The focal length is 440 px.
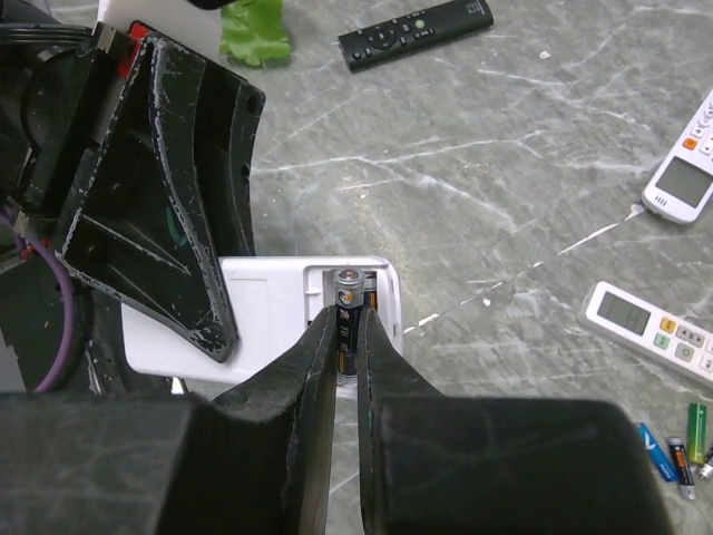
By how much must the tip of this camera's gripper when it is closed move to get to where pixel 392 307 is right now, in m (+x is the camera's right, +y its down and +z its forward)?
(0.016, -0.003, 0.012)

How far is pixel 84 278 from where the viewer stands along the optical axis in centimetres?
17.8

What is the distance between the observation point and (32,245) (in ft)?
1.255

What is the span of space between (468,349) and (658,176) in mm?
223

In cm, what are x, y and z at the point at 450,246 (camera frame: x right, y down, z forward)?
(7.5, -1.6, 38.3)

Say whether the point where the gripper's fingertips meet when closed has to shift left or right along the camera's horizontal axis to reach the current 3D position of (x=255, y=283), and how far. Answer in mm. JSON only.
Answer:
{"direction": "left", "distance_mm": 38}

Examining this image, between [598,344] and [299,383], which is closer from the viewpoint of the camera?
[299,383]

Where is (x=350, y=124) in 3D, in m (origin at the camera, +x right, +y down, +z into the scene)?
(-0.014, -0.135, 0.419)

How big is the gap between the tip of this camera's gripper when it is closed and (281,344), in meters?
0.039

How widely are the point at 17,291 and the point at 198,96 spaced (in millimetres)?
318

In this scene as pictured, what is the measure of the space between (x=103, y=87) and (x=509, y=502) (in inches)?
7.77

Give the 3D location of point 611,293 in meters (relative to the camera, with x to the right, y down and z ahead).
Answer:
(0.197, 0.023, 0.349)

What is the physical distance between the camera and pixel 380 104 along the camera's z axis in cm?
42.3

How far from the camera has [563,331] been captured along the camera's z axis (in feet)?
1.183

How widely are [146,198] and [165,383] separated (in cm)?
22.9

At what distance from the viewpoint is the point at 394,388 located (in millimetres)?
82

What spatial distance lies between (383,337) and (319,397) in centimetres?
4.1

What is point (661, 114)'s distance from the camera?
0.410 metres

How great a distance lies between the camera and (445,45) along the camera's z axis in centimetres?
43.8

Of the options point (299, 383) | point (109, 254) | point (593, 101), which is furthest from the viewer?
point (593, 101)

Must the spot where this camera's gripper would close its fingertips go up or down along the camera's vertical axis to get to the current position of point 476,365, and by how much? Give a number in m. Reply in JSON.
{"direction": "down", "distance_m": 0.063}

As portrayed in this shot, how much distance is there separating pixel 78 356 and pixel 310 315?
0.297 metres

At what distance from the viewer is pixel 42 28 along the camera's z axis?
0.194 m

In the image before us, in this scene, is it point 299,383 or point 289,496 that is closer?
point 289,496

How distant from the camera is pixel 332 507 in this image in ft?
0.331

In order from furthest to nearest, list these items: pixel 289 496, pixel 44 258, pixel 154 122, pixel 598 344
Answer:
pixel 44 258 → pixel 598 344 → pixel 154 122 → pixel 289 496

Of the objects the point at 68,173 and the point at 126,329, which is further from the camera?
the point at 126,329
